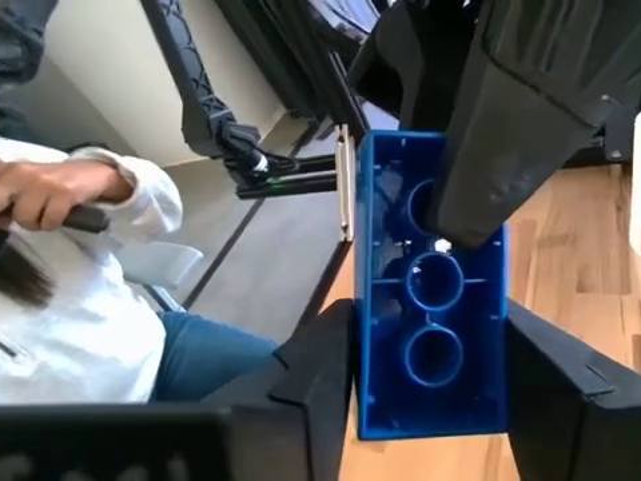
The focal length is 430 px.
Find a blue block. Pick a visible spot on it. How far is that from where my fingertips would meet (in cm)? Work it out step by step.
Where the fingertips would meet: pixel (421, 314), depth ~ 10.9 cm
Blue block: pixel (432, 305), depth ~ 9.3 cm
Ahead = object depth - fingertip depth = 9.3 - 10.9 = -1.6 cm
Right of the fingertips ~ 0.1 cm
Down from the fingertips ~ -0.5 cm
Distance = sqrt(ahead**2 + right**2 + down**2) = sqrt((-1.6)**2 + 0.1**2 + (-0.5)**2) = 1.7 cm
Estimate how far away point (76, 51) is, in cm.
227.8
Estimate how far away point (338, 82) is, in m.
0.521
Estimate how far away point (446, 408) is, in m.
0.096
